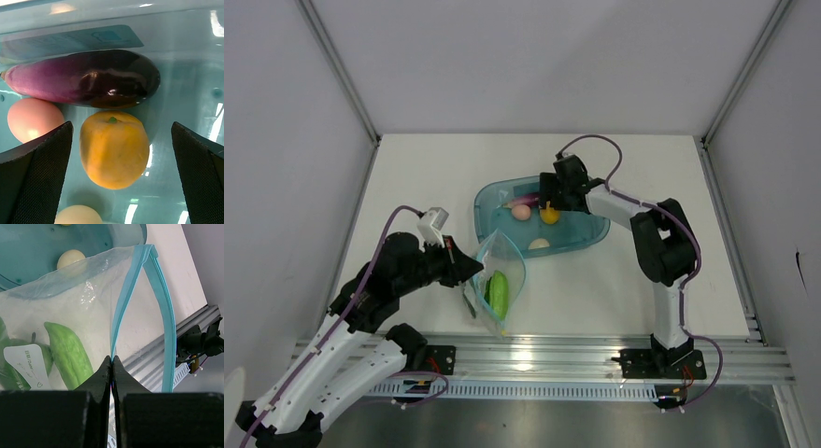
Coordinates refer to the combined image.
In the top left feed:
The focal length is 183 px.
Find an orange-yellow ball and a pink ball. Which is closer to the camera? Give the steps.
Orange-yellow ball: at (114, 148), depth ~ 12.8 cm
Pink ball: at (33, 118), depth ~ 16.3 cm
Comparison: 12.8 < 16.3
Answer: orange-yellow ball
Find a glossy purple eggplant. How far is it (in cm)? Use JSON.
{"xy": [82, 77], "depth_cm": 13.3}
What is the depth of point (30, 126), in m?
0.164
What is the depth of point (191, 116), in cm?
16.4
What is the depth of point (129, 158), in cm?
13.0
